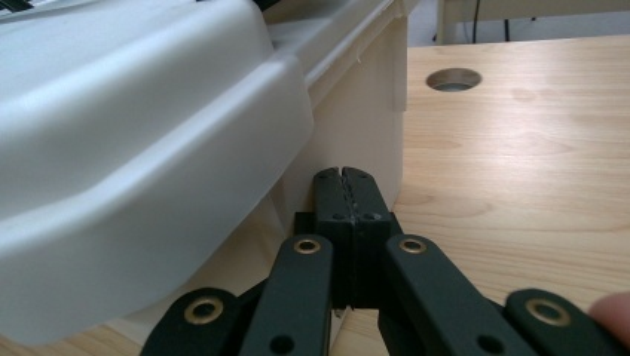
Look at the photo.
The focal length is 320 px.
**Estimate the distance from the camera to the wooden table at (x=520, y=149). Use a full sentence.**
The wooden table at (x=520, y=149) has a depth from the camera of 21.7cm.

**Estimate the distance from the camera to the box at (x=372, y=89). Use a full sentence.**
The box at (x=372, y=89) has a depth from the camera of 14.1cm.

**Estimate the distance from the camera to the point at (x=459, y=22). Use a full sentence.**
The point at (x=459, y=22) has a depth from the camera of 122.9cm.

**Estimate the distance from the camera to the point at (x=522, y=227). Use a full sentence.**
The point at (x=522, y=227) has a depth from the camera of 17.3cm.

**Estimate the distance from the camera to the point at (x=406, y=199). Use a full sentence.**
The point at (x=406, y=199) has a depth from the camera of 20.5cm.

**Estimate the distance from the camera to the point at (x=568, y=264). Use a full sentence.**
The point at (x=568, y=264) has a depth from the camera of 15.3cm.

**Tell me how far into the scene the point at (x=327, y=205) sits, measured from the camera. Use a full sentence.**
Looking through the camera, the point at (x=327, y=205) is about 8.4cm away.

**Which is at a greater distance from the camera, the point at (x=280, y=272) or the point at (x=586, y=162)? Use a full sentence.**
From the camera's viewpoint, the farther of the point at (x=280, y=272) and the point at (x=586, y=162) is the point at (x=586, y=162).

